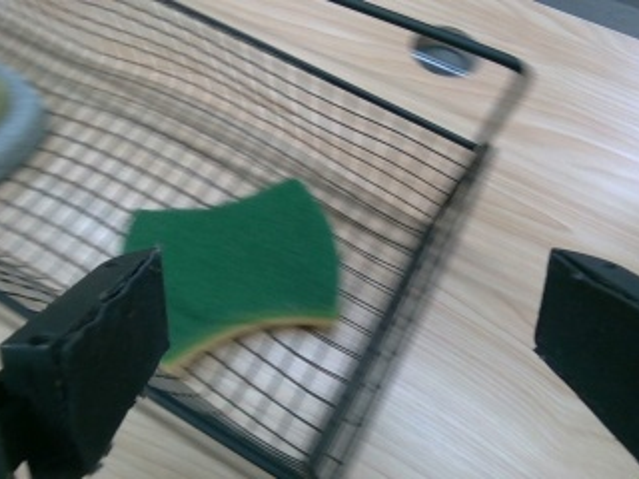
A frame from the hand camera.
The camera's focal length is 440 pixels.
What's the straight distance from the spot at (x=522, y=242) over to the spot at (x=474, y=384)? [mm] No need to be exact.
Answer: Around 86 mm
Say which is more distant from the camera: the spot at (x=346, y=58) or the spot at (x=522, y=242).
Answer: The spot at (x=346, y=58)
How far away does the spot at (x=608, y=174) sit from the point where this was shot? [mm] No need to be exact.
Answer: Around 267 mm
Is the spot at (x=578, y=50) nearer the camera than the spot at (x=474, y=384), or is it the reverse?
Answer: The spot at (x=474, y=384)
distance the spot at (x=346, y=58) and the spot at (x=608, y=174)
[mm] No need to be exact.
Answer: Around 182 mm
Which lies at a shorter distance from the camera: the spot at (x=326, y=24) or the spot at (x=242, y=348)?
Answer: The spot at (x=242, y=348)
